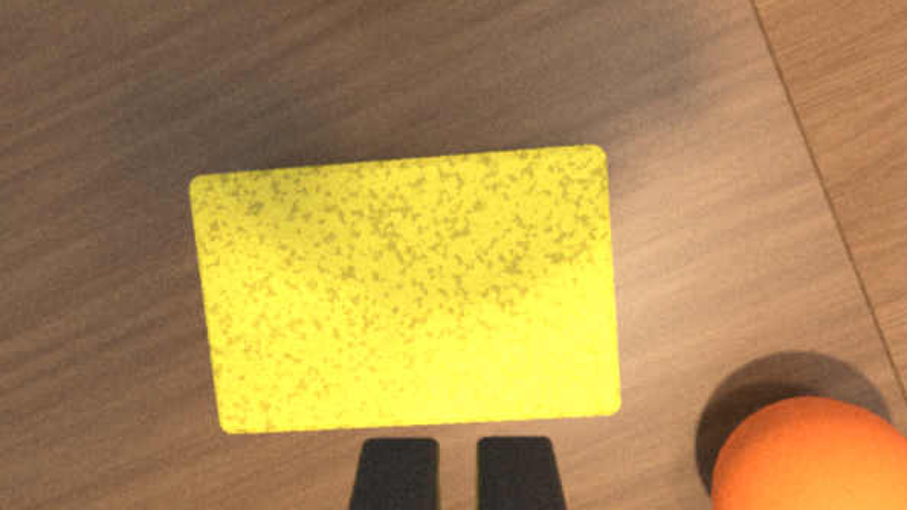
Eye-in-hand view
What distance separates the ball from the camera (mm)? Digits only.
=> 174
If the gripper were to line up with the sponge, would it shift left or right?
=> left
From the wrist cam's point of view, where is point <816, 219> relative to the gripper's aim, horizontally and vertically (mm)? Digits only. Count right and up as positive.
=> (106, 2)
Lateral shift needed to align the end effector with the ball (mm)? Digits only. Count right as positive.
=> 88
